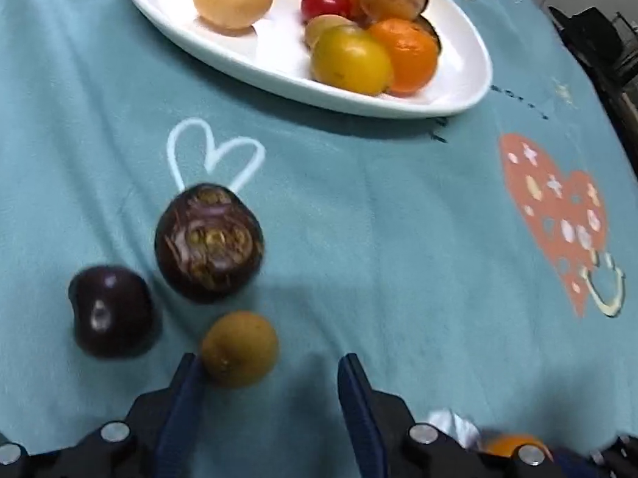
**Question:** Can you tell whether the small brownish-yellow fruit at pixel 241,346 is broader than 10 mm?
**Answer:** Yep.

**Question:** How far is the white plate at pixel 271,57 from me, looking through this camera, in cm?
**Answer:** 18.2

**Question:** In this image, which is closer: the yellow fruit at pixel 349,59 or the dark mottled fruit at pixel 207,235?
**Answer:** dark mottled fruit

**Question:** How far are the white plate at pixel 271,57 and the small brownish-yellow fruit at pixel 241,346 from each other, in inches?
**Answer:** 6.1

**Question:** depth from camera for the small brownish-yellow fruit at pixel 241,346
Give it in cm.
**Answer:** 11.4

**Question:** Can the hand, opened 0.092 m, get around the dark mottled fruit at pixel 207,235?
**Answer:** Yep.

